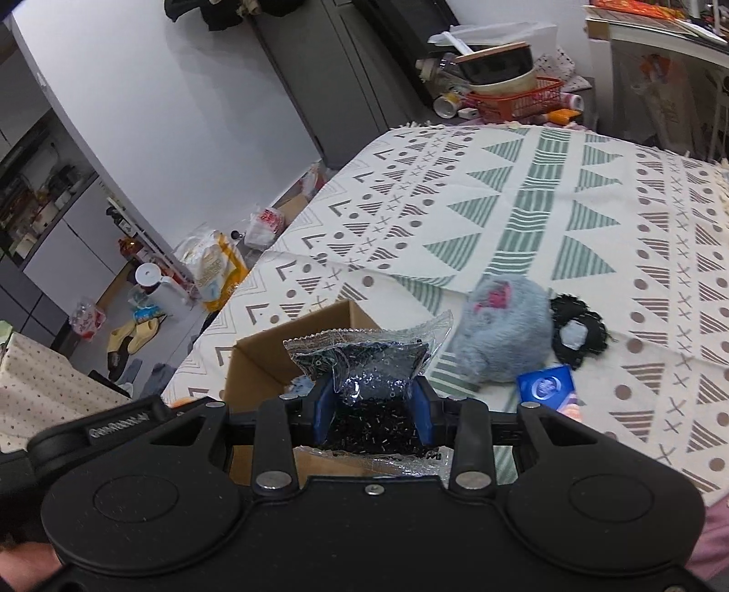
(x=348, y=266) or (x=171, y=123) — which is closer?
(x=348, y=266)

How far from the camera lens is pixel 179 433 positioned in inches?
2.92

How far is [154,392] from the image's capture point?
45.07 inches

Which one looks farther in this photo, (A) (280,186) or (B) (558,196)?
(A) (280,186)

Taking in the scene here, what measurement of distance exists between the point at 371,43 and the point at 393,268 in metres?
0.60

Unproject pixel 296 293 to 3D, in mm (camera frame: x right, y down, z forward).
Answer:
(-115, -9, 493)

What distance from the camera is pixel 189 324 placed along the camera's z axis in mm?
1328

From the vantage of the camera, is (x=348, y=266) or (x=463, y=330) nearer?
(x=463, y=330)

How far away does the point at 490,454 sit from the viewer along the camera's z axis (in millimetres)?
65

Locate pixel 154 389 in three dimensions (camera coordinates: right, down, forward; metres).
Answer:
(-0.904, 0.366, 1.157)

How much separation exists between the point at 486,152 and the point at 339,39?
973 mm

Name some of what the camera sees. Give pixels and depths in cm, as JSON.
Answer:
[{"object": "blue packet", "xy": [546, 385], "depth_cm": 25.4}]

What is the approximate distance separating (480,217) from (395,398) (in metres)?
0.37

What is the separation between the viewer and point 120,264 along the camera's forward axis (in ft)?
6.39

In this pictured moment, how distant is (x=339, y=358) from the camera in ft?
0.45

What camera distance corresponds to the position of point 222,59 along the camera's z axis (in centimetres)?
109.4

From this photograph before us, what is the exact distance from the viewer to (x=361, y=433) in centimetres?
13.2

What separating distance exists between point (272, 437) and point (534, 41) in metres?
0.85
